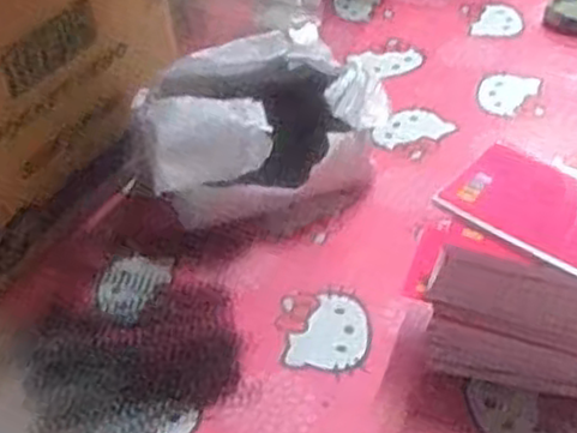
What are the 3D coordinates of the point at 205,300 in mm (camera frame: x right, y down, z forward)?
(-68, 69, 712)

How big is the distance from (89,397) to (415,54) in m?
0.55

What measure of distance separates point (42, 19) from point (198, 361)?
0.968 ft

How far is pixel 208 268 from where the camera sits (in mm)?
748

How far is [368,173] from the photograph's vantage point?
31.61 inches

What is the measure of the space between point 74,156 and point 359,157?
251mm

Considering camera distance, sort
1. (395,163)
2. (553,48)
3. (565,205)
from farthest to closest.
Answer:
1. (553,48)
2. (395,163)
3. (565,205)

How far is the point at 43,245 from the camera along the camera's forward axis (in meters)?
0.77

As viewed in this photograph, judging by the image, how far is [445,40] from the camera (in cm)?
100.4

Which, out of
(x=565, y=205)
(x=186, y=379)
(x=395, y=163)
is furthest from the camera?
(x=395, y=163)

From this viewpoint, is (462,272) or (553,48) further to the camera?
(553,48)

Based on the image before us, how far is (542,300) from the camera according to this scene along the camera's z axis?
21.55 inches

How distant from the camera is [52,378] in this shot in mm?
671

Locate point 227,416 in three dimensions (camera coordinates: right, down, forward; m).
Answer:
(-0.044, 0.145, 0.624)

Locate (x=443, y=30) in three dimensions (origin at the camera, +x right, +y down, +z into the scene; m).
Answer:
(0.187, -0.225, 1.021)

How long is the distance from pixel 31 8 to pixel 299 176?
0.25 meters

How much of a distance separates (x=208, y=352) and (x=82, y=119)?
23.7cm

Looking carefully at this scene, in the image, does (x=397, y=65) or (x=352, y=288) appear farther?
(x=397, y=65)

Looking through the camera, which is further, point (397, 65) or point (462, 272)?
point (397, 65)

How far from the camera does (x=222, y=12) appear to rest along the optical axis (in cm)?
96.8

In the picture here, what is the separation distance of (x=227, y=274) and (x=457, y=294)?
236mm

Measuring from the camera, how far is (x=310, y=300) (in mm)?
704

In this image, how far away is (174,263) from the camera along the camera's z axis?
0.75 m
